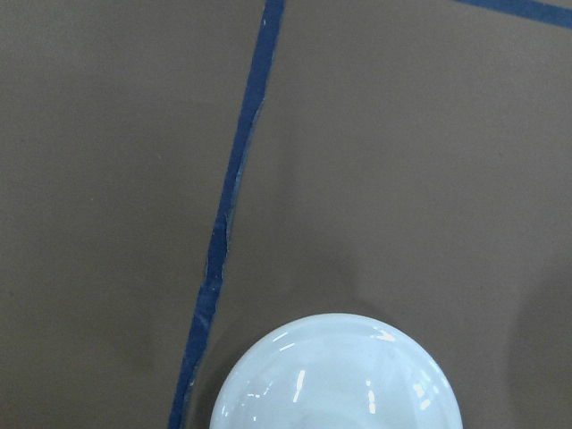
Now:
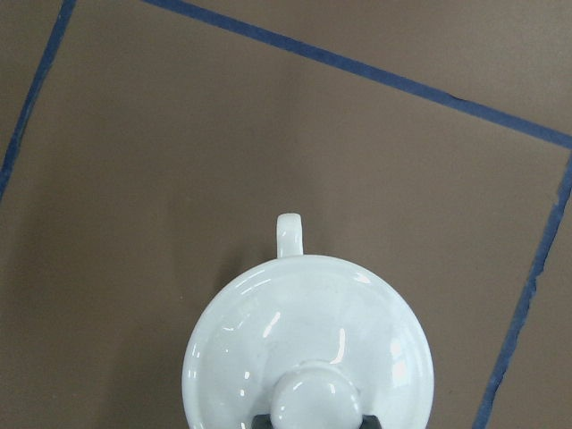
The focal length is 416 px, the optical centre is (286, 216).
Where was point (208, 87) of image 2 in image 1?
[520, 109]
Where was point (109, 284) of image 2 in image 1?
out of view
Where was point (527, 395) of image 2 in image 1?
out of view
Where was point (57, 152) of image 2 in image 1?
[298, 242]
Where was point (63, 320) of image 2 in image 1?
out of view
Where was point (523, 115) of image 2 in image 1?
out of view
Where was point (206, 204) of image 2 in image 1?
[546, 292]
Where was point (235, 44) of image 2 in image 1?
[549, 40]
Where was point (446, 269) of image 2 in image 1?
out of view
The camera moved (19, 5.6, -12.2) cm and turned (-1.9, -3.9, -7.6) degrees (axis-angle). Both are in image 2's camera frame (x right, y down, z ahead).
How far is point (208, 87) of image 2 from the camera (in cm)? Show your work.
In image 1: (520, 109)
Lens distortion: small
Corrected for the turn = (520, 109) rotated by (1.9, 3.9, 7.6) degrees = (575, 125)
Parallax in x = 575 - 208 = 367 px
Pixels from centre = 575 - 286 = 289 px
Depth = (focal length * move right - pixels from centre * move ahead) / parallax = (416 * 19 - 289 * (-12.2)) / 367 = (7904 - (-3525.8)) / 367 = 11429.8 / 367 = 31.1 cm
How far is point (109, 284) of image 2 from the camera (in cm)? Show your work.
In image 1: out of view, so can't triangulate
Estimated depth ~ 31.0 cm
